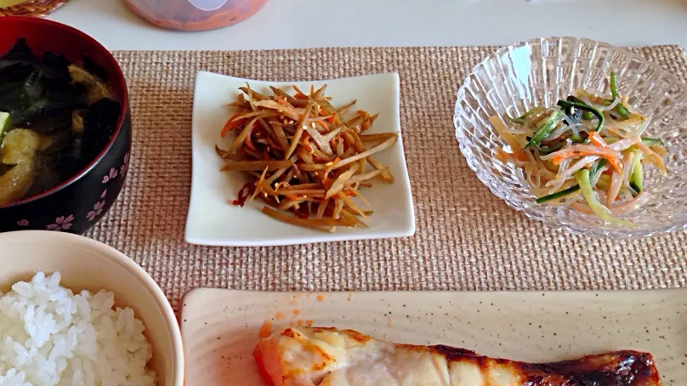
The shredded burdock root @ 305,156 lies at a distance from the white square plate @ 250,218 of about 39 mm.
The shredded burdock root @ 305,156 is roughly 81 mm across.
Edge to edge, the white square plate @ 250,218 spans 98 mm.
